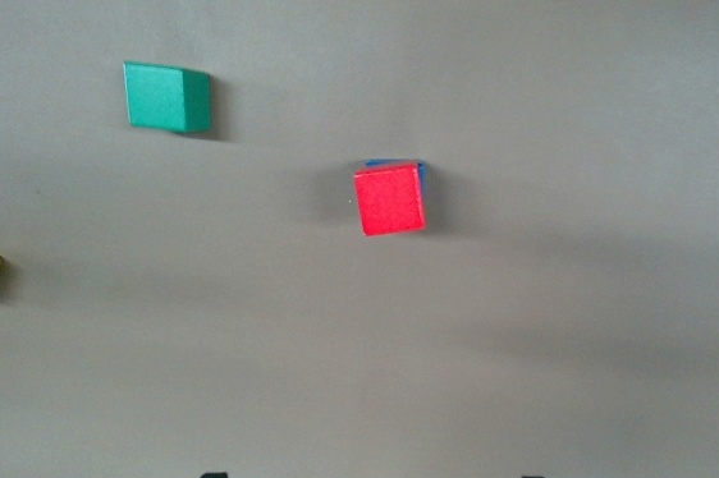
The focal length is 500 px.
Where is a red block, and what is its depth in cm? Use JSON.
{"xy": [388, 188], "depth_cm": 38.4}
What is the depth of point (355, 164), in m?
0.465
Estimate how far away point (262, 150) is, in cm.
46.2
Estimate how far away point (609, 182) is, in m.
0.465
